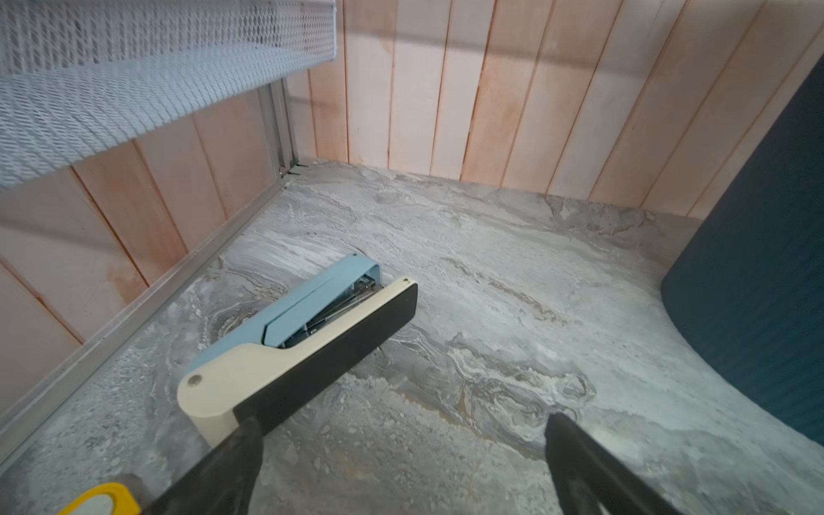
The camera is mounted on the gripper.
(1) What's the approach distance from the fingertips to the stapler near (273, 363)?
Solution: 0.058m
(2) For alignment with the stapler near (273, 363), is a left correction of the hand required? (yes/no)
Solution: yes
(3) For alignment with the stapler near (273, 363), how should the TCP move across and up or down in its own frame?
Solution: 0.070m left and 0.028m down
